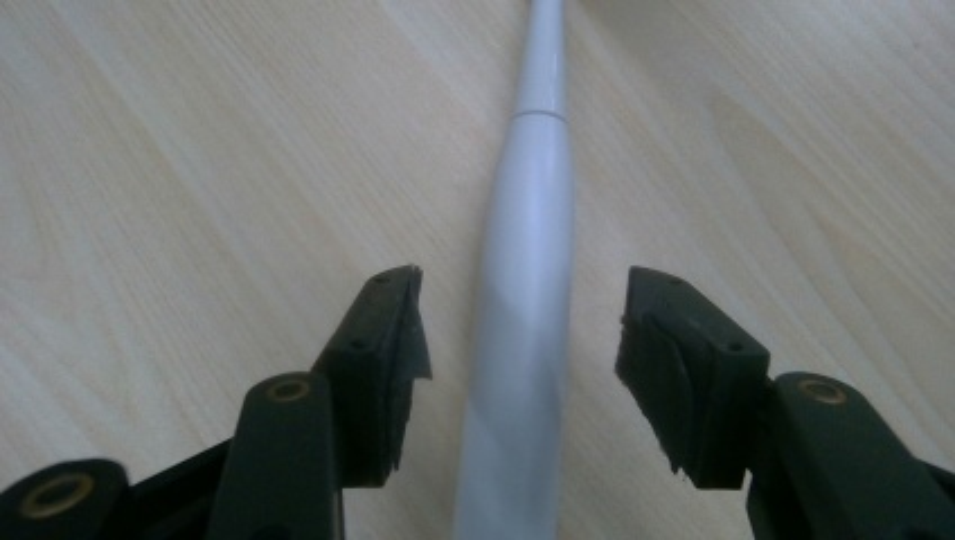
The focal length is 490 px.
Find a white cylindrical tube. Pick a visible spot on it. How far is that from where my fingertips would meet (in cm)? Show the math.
Where the fingertips would meet: at (515, 298), depth ≈ 11.2 cm
White cylindrical tube: at (505, 509), depth ≈ 12.0 cm
Ahead = object depth - fingertip depth = 12.0 - 11.2 = 0.8 cm
Right of the fingertips ≈ -0.2 cm
Down from the fingertips ≈ 5.3 cm
Total distance = √(ahead² + right² + down²) = √(0.8² + (-0.2)² + 5.3²) = 5.4 cm
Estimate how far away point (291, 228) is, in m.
0.15
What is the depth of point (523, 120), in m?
0.15
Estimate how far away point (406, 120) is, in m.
0.15
